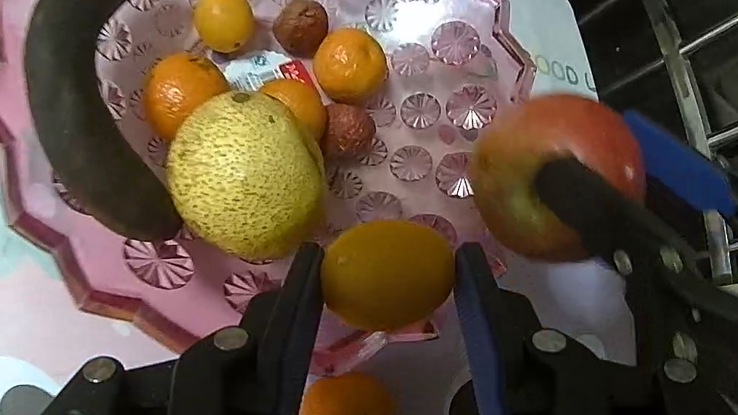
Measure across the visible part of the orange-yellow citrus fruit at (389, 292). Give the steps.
Real size ≈ 3.1 cm
Edge pixels: (389, 218), (389, 334)
Apparent size = 334 - 218 = 116 px
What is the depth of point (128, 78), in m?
0.195
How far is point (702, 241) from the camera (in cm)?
38.5
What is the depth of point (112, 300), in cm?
11.9
